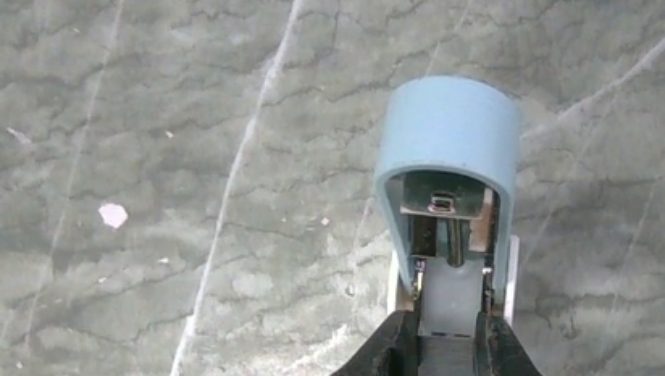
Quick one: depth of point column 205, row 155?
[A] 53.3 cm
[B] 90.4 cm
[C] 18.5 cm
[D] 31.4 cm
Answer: C
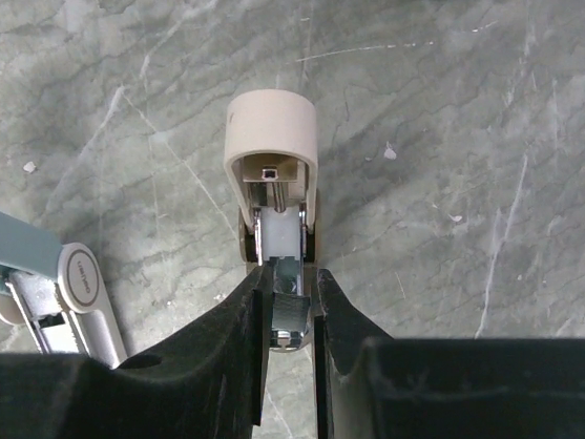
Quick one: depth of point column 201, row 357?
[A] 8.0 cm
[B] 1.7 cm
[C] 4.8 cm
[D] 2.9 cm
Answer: A
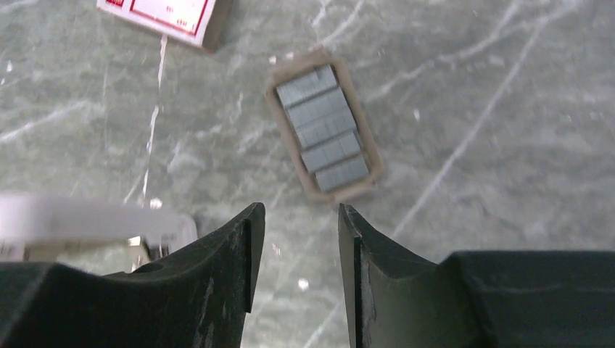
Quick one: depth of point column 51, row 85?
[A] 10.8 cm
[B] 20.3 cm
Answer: B
